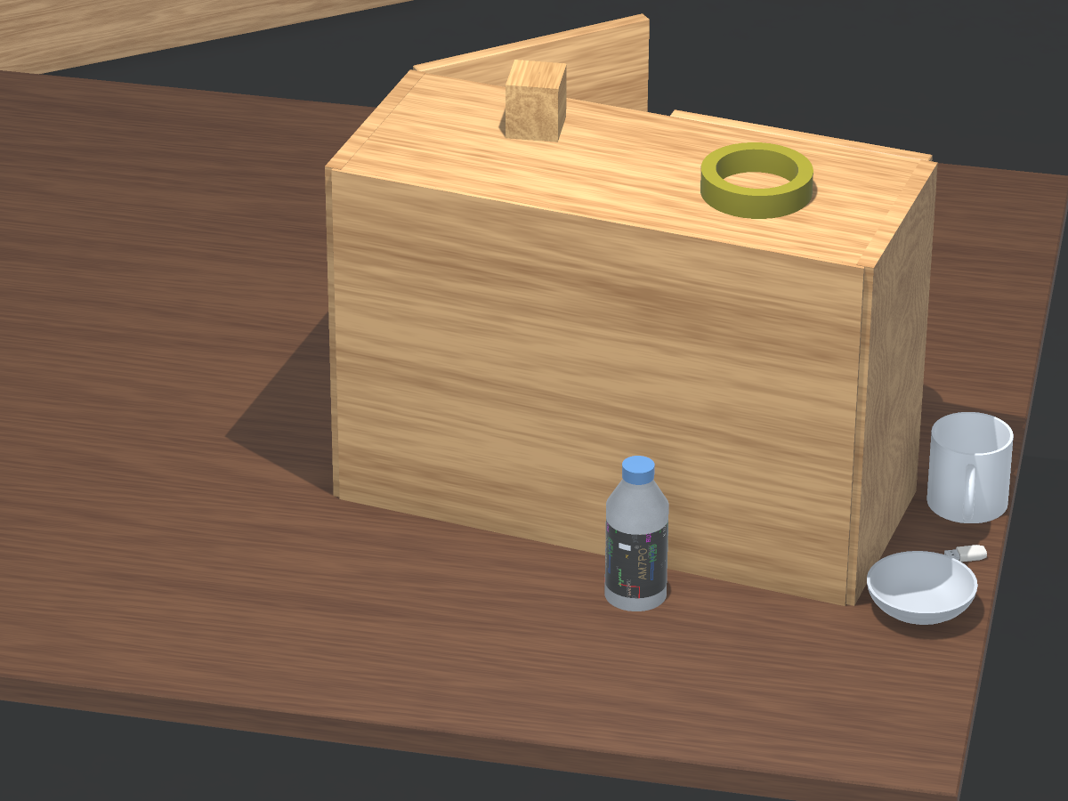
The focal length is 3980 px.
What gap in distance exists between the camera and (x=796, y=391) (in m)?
3.635

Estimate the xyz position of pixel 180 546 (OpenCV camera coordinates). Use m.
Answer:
(-0.340, 0.140, 3.818)

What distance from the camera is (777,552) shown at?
146.97 inches

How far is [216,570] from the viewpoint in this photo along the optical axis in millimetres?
3783

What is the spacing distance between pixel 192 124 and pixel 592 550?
983 mm

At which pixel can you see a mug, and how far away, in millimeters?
[969, 467], 3813 millimeters

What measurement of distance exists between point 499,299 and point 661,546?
0.903 ft

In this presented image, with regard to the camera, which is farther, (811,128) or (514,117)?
(811,128)

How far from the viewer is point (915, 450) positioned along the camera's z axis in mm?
3866

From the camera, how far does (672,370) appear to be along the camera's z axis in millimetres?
3673

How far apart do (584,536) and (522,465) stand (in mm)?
91

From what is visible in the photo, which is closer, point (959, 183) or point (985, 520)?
point (985, 520)

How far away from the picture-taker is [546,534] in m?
3.820

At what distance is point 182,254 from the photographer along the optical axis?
14.105ft

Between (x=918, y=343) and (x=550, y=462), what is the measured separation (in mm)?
369

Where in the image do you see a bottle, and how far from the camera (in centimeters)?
(636,539), 368.5 centimeters

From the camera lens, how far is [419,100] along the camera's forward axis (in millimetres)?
3817

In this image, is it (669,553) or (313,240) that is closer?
(669,553)

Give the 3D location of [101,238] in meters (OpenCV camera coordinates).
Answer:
(-0.471, -0.176, 4.327)
